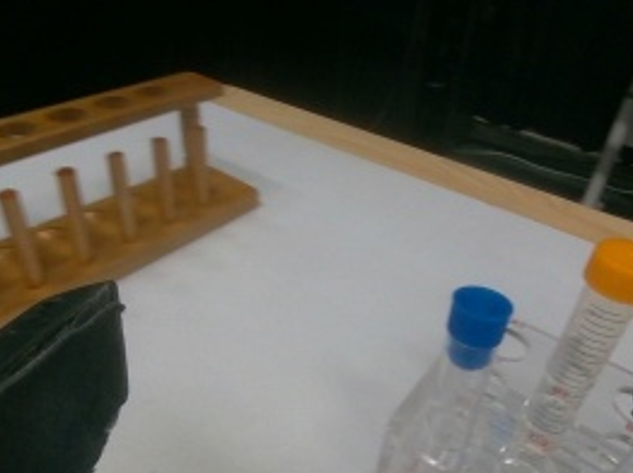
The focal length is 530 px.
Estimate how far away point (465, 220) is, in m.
0.400
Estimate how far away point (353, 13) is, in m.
1.436
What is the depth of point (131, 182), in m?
0.415
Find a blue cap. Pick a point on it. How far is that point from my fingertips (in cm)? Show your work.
Where the fingertips would meet: at (366, 302), depth ≈ 11.2 cm
Blue cap: at (481, 307), depth ≈ 14.1 cm
Ahead = object depth − fingertip depth = 14.1 − 11.2 = 2.9 cm
Right of the fingertips ≈ 3.3 cm
Down from the fingertips ≈ 0.3 cm
Total distance = √(ahead² + right² + down²) = √(2.9² + 3.3² + 0.3²) = 4.4 cm
